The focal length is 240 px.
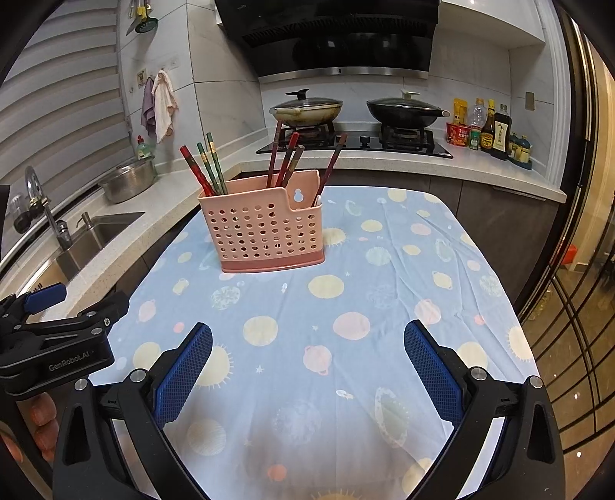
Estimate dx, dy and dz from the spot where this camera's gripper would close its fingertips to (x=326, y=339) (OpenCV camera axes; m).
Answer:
(0.021, 0.067, 0.161)

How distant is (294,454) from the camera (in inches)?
7.04

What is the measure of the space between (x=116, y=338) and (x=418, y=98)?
148.3cm

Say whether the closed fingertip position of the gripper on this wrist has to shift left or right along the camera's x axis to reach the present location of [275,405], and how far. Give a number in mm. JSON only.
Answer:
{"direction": "left", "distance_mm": 39}

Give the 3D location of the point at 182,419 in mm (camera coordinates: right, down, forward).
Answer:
(-150, 190, 204)

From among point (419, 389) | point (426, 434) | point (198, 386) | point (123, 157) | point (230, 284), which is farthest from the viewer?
point (123, 157)

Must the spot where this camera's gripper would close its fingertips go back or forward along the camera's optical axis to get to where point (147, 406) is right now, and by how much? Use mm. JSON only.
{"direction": "back", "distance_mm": 75}

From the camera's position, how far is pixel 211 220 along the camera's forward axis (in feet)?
1.147

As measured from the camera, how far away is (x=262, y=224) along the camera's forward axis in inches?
14.02

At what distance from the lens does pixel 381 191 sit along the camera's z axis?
58.1 cm

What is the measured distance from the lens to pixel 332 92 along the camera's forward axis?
41.34 inches

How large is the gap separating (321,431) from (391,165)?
0.726 meters

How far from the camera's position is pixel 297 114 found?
2.710 feet

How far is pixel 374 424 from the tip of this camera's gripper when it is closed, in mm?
166

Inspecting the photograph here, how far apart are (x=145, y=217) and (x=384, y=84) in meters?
1.223

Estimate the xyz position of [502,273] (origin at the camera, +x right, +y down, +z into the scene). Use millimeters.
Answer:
(867, 69, 810)

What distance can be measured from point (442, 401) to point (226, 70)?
123.9 cm

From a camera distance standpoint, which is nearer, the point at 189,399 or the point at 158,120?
the point at 189,399

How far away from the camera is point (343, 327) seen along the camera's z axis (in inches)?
11.91

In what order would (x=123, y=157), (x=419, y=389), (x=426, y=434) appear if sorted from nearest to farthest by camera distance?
(x=426, y=434) < (x=419, y=389) < (x=123, y=157)

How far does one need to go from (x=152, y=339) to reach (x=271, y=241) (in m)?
0.250

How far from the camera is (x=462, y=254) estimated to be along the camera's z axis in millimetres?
392

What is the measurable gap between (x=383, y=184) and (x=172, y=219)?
65.3cm

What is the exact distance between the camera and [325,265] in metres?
0.403

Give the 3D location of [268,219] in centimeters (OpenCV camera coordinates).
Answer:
(-6.1, -5.7, 34.8)

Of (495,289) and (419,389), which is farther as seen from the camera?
(495,289)

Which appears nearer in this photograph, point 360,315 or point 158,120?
point 360,315
